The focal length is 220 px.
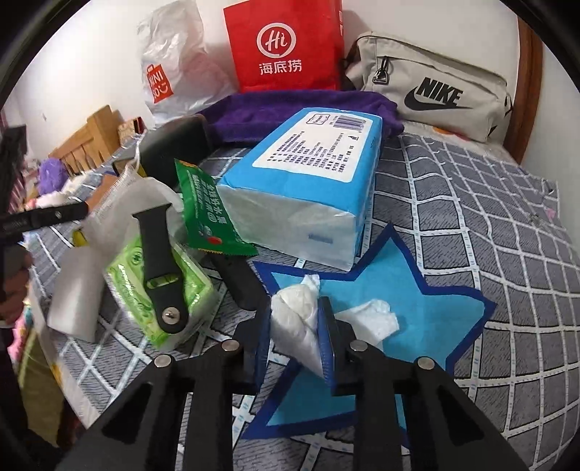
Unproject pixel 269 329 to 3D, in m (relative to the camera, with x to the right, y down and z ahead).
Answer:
(-0.012, 0.041, 0.104)

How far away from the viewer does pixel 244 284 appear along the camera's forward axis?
0.142 metres

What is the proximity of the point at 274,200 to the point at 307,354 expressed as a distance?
0.084 metres

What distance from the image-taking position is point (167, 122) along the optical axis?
9.86 inches

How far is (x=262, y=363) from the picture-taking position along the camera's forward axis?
3.12 inches

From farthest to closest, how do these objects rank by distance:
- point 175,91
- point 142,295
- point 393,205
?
1. point 175,91
2. point 393,205
3. point 142,295

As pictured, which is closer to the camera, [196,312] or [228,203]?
[196,312]

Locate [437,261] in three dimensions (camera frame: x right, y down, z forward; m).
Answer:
(0.104, 0.011, 0.139)

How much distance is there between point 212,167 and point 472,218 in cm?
29.2

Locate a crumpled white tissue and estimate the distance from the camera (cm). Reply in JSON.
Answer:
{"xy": [301, 322], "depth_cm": 11.1}

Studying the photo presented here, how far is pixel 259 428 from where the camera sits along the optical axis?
8.7 cm

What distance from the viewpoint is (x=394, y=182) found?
205 millimetres

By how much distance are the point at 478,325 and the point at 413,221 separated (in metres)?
0.102

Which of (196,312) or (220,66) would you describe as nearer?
(196,312)

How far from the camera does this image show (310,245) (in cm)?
13.9

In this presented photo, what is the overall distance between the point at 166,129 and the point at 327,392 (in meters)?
0.319

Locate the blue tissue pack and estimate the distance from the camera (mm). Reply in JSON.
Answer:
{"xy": [308, 181], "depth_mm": 120}

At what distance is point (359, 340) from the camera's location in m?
0.080

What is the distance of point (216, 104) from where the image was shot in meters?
0.376
